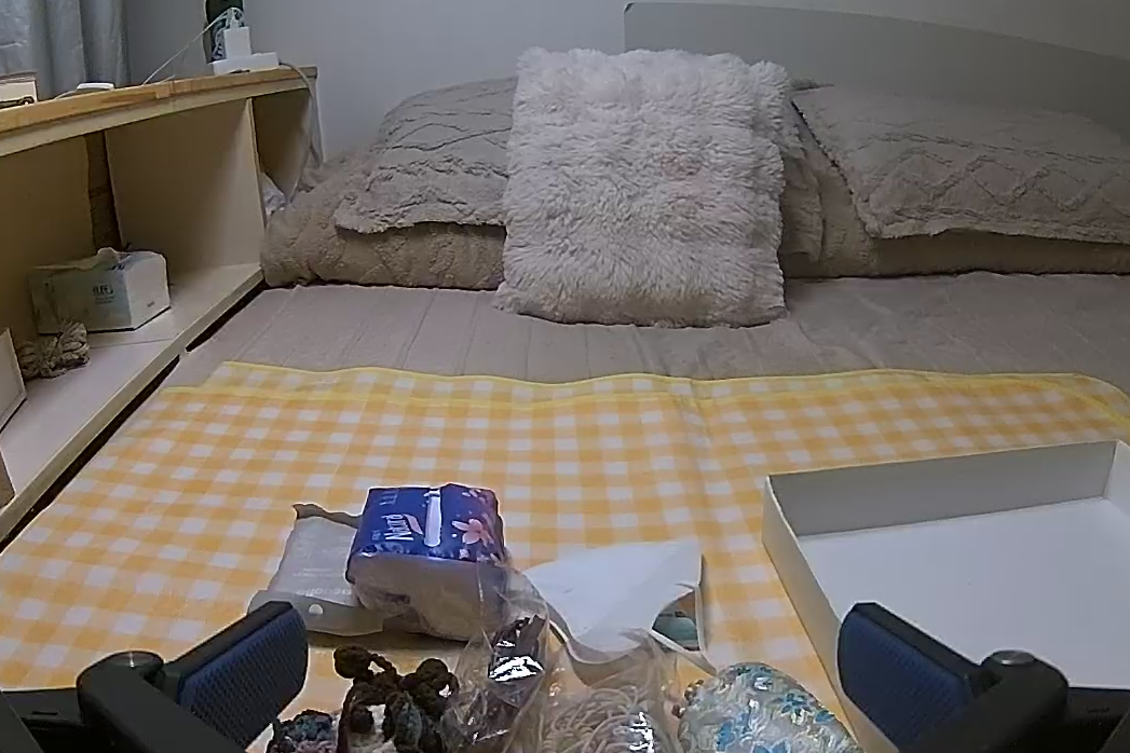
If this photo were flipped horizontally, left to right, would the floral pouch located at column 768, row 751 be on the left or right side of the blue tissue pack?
left
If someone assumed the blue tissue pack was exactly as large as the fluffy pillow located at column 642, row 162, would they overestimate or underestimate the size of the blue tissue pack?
overestimate
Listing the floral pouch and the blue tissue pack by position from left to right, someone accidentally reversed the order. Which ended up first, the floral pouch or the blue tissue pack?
the floral pouch
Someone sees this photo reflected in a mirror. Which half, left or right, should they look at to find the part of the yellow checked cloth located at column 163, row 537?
right
